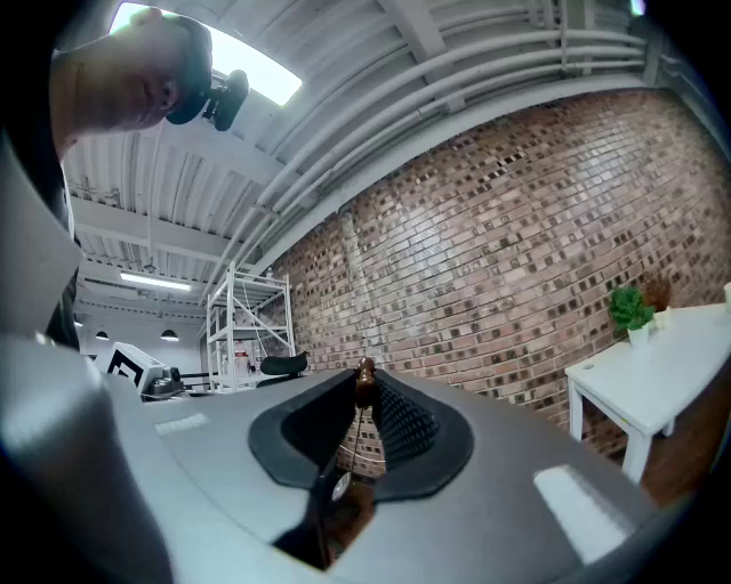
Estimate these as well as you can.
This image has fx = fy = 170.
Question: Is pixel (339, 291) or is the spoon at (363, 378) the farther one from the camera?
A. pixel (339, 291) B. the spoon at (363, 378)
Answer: A.

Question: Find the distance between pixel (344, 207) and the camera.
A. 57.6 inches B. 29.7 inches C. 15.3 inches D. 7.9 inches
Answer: A.

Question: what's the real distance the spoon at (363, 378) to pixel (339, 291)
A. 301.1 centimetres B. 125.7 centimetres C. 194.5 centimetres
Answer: B.

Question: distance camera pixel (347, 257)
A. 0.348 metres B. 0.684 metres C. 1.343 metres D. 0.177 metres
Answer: C.

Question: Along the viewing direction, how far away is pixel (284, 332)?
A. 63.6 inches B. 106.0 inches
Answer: A.

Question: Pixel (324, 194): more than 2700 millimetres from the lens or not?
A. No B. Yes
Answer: A.

